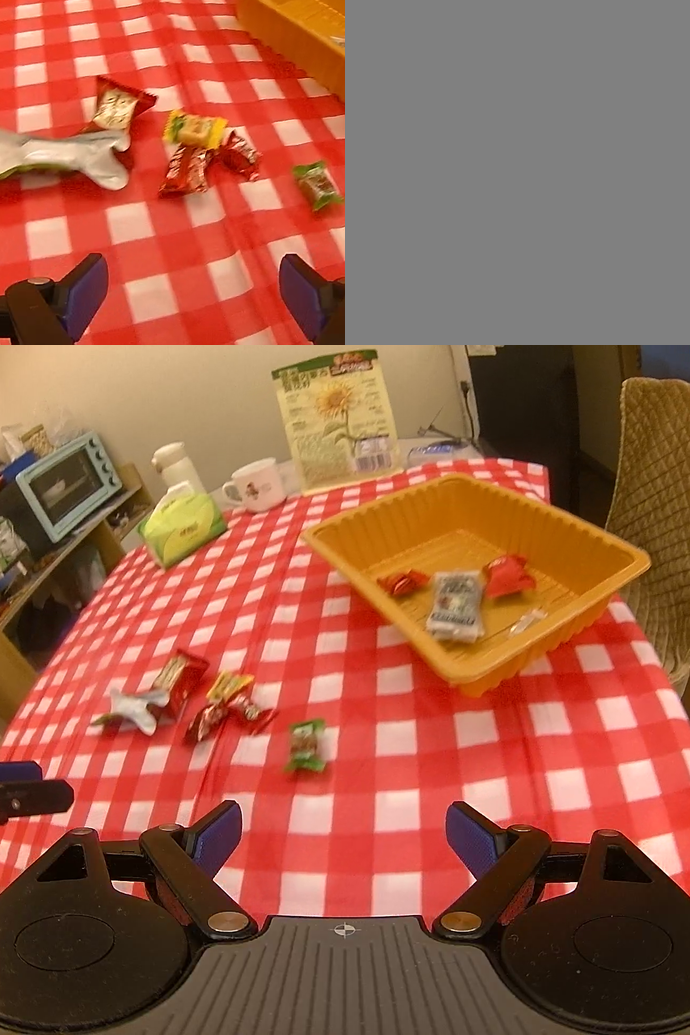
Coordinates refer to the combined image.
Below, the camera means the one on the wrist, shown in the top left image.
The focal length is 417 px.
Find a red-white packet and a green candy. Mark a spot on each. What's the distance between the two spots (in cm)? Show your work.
Red-white packet: at (115, 105), depth: about 30.3 cm
Green candy: at (316, 185), depth: about 31.1 cm
Offset across the image: about 16.4 cm
Depth offset = 31.1 - 30.3 = 0.8 cm
Total distance = sqrt(offset across the image^2 + depth offset^2) = sqrt(16.4^2 + 0.8^2) = 16.4 cm
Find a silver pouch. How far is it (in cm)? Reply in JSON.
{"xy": [54, 158], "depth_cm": 27.2}
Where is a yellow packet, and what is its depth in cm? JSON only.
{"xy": [197, 129], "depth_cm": 32.3}
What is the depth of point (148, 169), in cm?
30.8
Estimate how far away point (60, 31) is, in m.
0.396
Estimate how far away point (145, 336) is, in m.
0.233
